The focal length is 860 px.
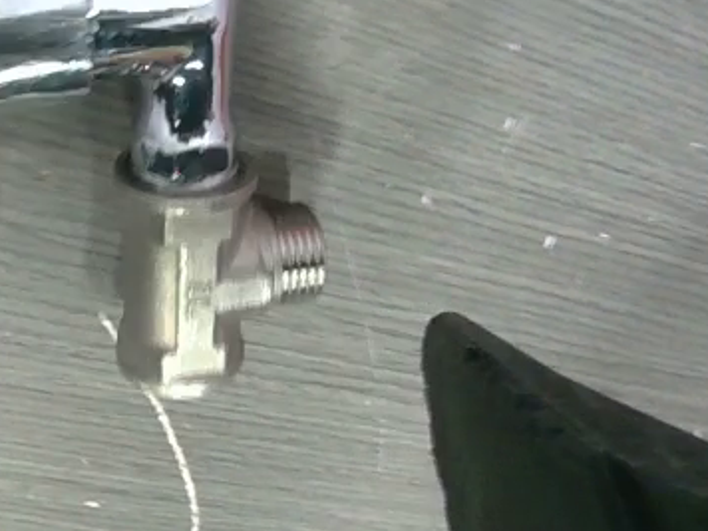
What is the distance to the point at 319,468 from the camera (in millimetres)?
227

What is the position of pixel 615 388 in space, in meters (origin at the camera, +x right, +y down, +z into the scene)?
(0.067, 0.032, 0.241)

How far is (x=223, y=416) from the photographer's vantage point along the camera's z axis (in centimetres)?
20.7

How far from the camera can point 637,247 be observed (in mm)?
213

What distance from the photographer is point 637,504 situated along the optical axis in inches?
2.95

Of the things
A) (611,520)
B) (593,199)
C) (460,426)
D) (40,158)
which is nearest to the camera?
(611,520)

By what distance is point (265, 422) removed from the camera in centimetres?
21.2

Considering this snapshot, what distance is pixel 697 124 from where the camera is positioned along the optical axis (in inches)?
7.73

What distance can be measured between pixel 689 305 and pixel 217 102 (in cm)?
14.3

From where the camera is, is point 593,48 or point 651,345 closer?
point 593,48

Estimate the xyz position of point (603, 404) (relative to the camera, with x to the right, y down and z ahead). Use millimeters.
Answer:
(29, 16, 108)

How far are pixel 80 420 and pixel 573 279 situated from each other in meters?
0.12

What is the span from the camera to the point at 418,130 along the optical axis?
176 millimetres

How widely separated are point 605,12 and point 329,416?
0.11m

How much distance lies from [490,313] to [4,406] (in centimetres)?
11.5

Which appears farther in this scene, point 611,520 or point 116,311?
point 116,311

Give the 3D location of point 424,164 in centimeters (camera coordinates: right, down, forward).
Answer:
(1.4, -2.1, 18.1)

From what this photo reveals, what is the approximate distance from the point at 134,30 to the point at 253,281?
5.5 cm

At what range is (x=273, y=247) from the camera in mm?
160

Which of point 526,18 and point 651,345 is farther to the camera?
point 651,345

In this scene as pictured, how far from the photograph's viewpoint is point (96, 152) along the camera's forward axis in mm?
158

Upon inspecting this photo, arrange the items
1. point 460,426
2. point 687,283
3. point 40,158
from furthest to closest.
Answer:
1. point 687,283
2. point 40,158
3. point 460,426

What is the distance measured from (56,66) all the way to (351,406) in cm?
12.4
